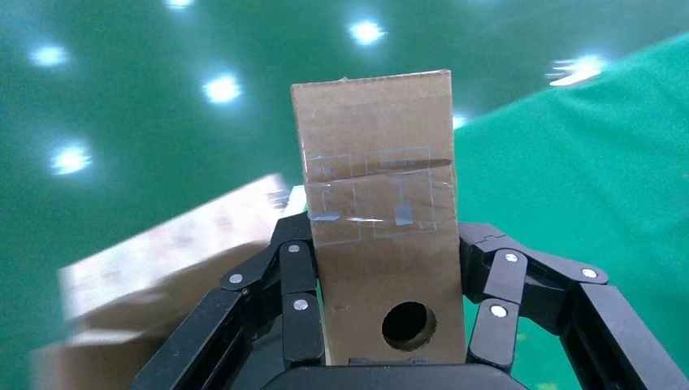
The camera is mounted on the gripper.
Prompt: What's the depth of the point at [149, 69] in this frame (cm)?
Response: 71.9

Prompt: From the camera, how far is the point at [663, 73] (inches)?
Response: 26.4

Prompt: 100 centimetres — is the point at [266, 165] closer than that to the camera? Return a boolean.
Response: true

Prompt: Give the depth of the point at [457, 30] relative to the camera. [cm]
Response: 71.5

